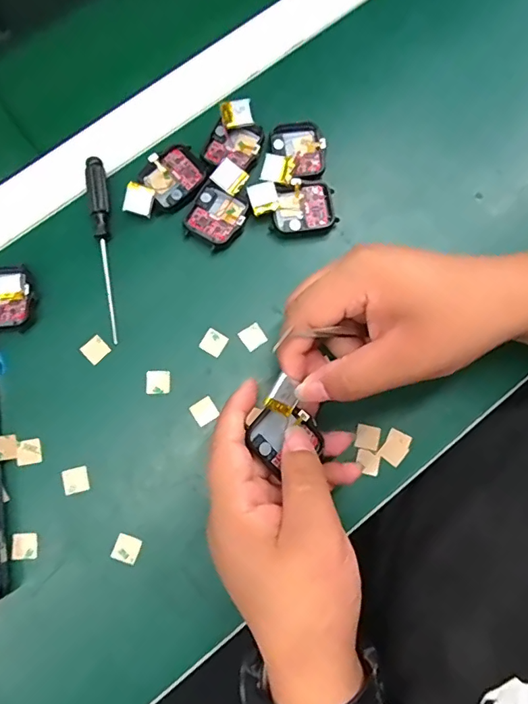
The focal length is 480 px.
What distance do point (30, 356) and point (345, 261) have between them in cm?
21.6

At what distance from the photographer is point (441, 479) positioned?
31.2 cm

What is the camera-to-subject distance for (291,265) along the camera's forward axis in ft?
1.134

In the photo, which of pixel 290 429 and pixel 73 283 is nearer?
pixel 290 429

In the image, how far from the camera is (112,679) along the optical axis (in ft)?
0.966

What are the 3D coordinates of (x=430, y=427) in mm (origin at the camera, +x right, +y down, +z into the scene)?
(111, 50, 323)

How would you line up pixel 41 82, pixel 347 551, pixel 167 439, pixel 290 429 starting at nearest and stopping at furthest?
pixel 347 551, pixel 290 429, pixel 167 439, pixel 41 82

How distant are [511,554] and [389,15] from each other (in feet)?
1.304

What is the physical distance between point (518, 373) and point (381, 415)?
0.091m

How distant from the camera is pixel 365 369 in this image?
9.82 inches

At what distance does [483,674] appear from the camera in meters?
0.222

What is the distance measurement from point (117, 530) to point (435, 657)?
197 millimetres

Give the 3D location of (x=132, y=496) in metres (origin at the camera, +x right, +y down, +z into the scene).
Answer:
(-0.085, 0.093, 0.312)

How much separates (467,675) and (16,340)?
321 mm

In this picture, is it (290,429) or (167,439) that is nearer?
(290,429)

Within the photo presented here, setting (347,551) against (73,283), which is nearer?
(347,551)

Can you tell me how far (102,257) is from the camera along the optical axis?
33.7 cm

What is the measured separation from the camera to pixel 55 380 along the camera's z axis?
0.323 meters

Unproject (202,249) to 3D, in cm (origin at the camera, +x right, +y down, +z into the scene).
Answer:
(-4.4, -7.2, 34.3)

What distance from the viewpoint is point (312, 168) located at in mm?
350

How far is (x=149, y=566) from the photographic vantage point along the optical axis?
0.999 ft

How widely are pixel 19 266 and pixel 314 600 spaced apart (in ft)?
0.916

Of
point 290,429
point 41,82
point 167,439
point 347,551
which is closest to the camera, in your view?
point 347,551
